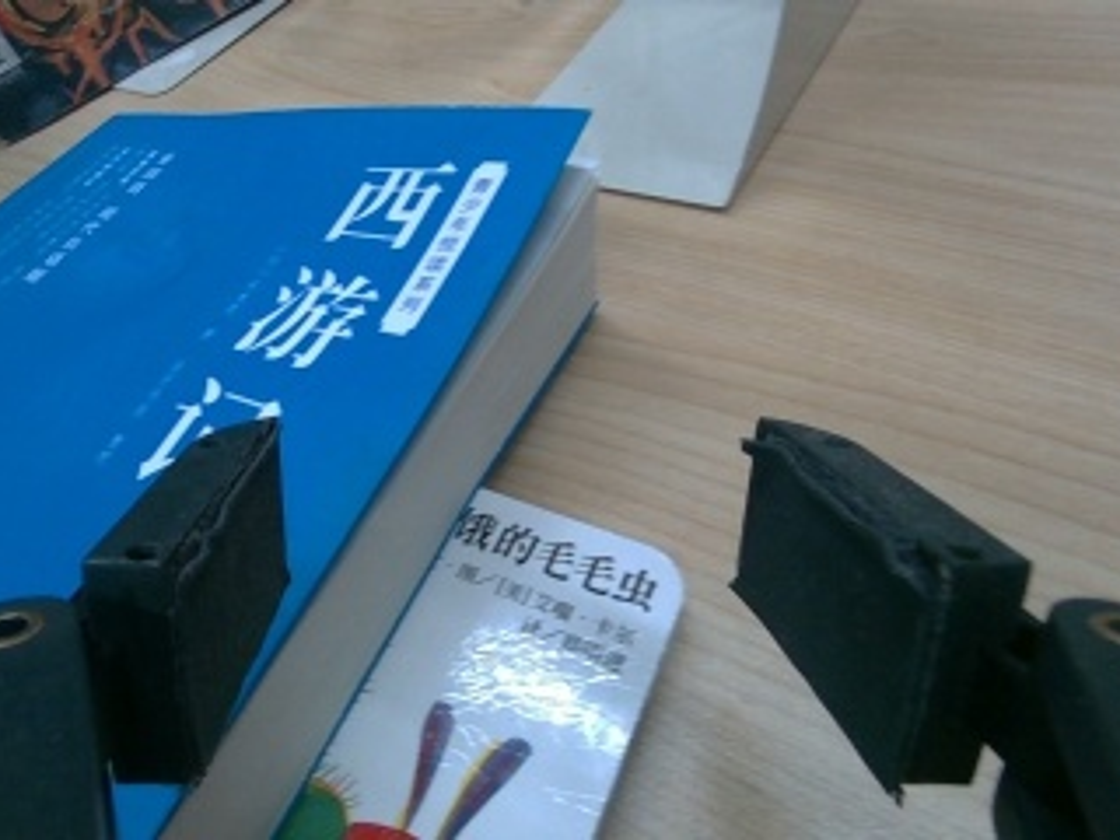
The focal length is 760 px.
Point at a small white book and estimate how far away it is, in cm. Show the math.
Pixel: (498, 698)
Edges: (383, 653), (629, 746)
Size in the image = √((629 − 383)² + (746 − 653)²) = 263 px
Actual size ≈ 4.6 cm
Distance from the camera = focal length × actual size / size in the image = 760 × 4.6 / 263 = 13.3 cm
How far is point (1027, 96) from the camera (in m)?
0.22
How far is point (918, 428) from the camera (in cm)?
16.1
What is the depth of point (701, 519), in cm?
15.9
